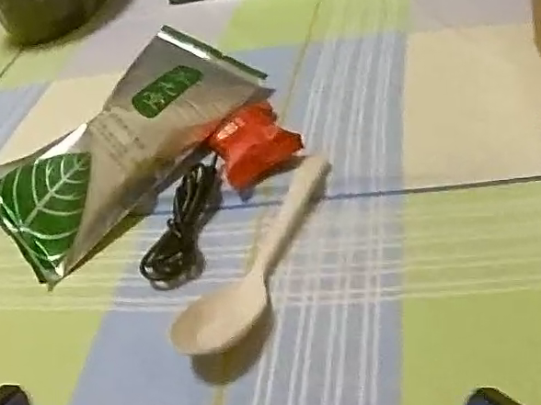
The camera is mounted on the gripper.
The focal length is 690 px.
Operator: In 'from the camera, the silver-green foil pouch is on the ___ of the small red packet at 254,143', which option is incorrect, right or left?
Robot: right
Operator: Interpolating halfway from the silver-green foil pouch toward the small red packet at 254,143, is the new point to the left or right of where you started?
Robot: right
